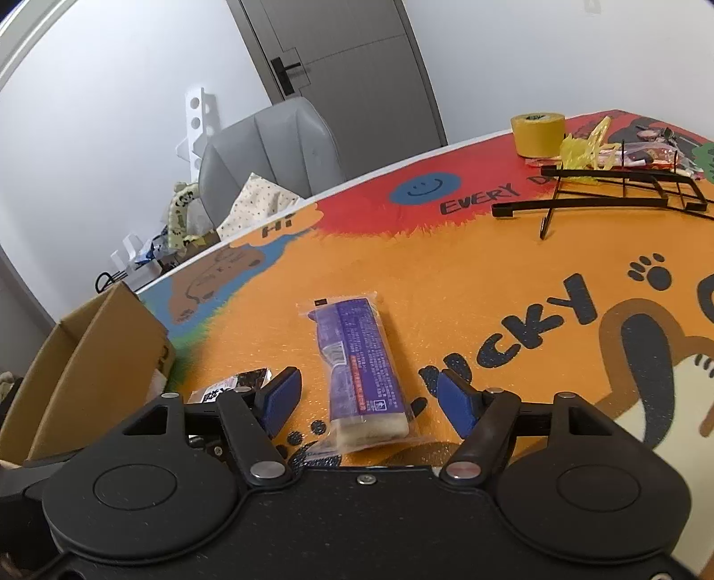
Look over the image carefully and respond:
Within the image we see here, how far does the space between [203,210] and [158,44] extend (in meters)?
1.076

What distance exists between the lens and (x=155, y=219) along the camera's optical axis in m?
1.783

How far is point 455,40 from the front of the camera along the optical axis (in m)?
1.108

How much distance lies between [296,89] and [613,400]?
1928 mm

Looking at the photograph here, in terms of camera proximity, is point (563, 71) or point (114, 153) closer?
point (563, 71)

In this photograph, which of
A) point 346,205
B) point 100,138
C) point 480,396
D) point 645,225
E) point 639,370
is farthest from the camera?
point 100,138

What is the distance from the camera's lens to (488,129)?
1.283m

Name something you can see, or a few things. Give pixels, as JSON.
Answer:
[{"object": "purple-wrapped bread stick", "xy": [361, 370]}]

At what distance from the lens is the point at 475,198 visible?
351mm

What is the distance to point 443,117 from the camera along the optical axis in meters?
1.708

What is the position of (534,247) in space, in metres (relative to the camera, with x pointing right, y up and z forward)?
(0.143, 0.040, 0.257)

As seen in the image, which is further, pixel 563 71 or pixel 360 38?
pixel 360 38

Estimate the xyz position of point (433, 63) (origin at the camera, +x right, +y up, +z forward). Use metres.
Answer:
(0.363, 1.237, 1.448)

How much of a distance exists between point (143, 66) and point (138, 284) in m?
1.489

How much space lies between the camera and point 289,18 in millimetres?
1306

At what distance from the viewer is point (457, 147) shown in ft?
1.646

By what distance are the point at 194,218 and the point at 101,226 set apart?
2.860ft

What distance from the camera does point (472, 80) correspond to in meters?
1.184
